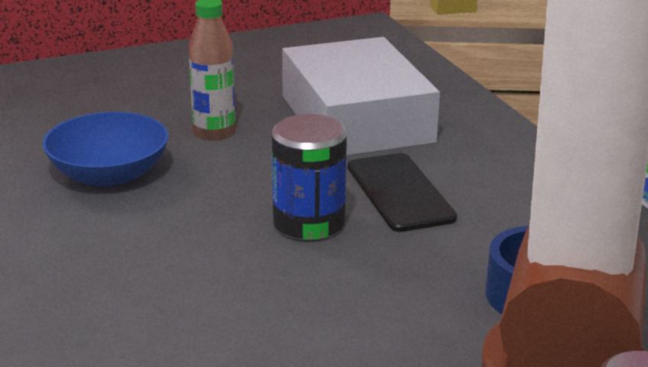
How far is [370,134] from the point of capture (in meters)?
1.24

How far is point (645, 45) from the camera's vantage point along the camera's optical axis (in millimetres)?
708

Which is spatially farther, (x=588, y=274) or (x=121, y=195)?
(x=121, y=195)

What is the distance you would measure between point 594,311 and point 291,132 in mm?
380

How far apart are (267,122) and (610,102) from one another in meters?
0.65

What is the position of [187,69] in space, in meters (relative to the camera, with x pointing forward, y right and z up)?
(1.464, -0.185, 0.155)

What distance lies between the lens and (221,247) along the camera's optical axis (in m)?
1.07

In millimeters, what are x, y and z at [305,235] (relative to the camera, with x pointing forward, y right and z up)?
(1075, -19, -52)

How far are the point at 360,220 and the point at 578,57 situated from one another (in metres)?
0.44

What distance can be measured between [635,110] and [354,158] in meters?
0.54

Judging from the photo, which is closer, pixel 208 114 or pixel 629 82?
pixel 629 82

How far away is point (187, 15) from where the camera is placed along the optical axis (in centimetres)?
154.6

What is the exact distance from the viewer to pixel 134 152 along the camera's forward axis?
4.037 feet

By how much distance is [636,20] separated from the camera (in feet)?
2.29

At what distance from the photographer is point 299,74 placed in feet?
4.26

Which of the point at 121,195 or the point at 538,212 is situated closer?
the point at 538,212

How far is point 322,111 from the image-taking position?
4.025ft
